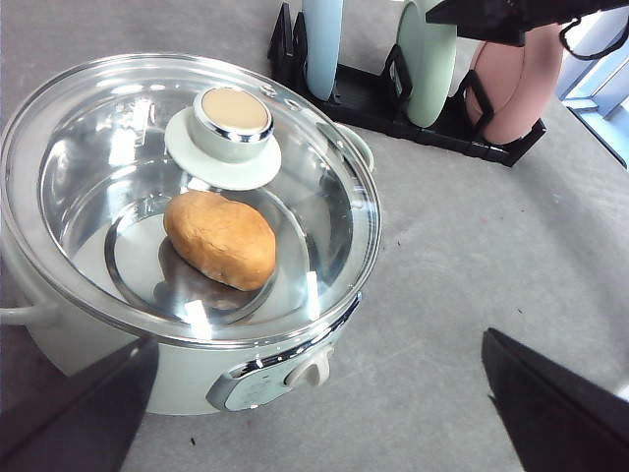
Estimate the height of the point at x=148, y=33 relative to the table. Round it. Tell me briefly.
Measured up from the table, the point at x=148, y=33 is at 0 cm.
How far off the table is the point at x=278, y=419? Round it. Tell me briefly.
Measured up from the table, the point at x=278, y=419 is at 0 cm.
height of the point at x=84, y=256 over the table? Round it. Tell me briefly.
Measured up from the table, the point at x=84, y=256 is at 5 cm.
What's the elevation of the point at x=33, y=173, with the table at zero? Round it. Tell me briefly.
Relative to the table, the height of the point at x=33, y=173 is 13 cm.
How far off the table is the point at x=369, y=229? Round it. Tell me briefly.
The point at x=369, y=229 is 14 cm above the table.
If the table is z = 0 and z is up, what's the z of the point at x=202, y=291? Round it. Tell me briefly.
Relative to the table, the height of the point at x=202, y=291 is 4 cm.
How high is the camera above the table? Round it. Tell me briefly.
The camera is 36 cm above the table.
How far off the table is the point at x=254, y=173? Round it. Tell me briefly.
Measured up from the table, the point at x=254, y=173 is at 17 cm.
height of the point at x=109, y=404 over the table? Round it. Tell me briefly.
The point at x=109, y=404 is 26 cm above the table.
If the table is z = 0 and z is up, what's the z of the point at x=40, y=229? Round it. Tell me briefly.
Relative to the table, the height of the point at x=40, y=229 is 13 cm.
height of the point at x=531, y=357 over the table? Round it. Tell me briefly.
Relative to the table, the height of the point at x=531, y=357 is 29 cm.
